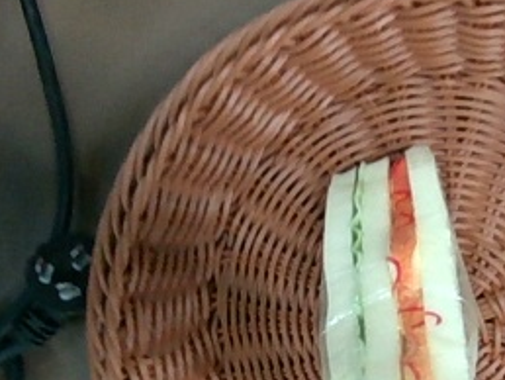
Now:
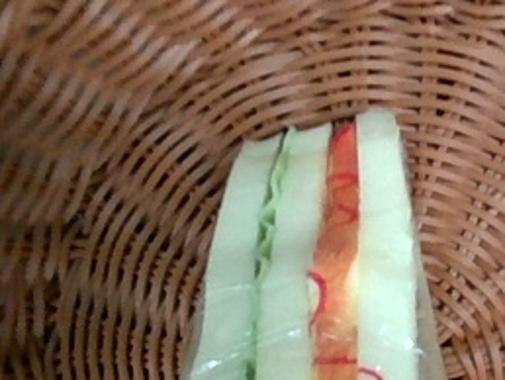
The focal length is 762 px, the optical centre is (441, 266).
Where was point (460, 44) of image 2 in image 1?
[470, 90]
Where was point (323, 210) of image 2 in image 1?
[391, 216]
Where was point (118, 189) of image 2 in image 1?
[248, 214]
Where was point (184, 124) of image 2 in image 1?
[288, 165]
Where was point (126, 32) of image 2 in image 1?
[249, 113]
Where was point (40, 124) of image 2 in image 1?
[200, 178]
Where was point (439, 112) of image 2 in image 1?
[459, 140]
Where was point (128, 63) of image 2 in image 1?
[250, 132]
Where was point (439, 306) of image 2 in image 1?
[472, 271]
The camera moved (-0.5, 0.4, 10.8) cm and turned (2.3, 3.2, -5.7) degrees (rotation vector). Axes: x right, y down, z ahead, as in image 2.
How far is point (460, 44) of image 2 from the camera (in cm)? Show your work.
Same point in image 1: (470, 90)
Lens distortion: small
Without the rotation = (470, 90) rotated by (-2.3, -3.2, 5.7) degrees = (443, 124)
Parallax in y = 124 - 44 = 80 px
Pixels from centre = 124 - 266 = -142 px
Depth = (focal length × move down - pixels from centre × move ahead) / parallax = (762 × 0.4 - (-142) × 10.8) / 80 = (304.8 - (-1533.6)) / 80 = 1838.4 / 80 = 23.0 cm
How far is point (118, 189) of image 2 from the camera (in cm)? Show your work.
Same point in image 1: (248, 214)
Lens distortion: small
Without the rotation = (248, 214) rotated by (-2.3, -3.2, 5.7) degrees = (207, 223)
Parallax in x = 207 - 118 = 89 px
Pixels from centre = 207 - 441 = -234 px
Depth = (focal length × move right - pixels from centre × move ahead) / parallax = (762 × (-0.5) - (-234) × 10.8) / 89 = (-381 - (-2527.2)) / 89 = 2146.2 / 89 = 24.1 cm
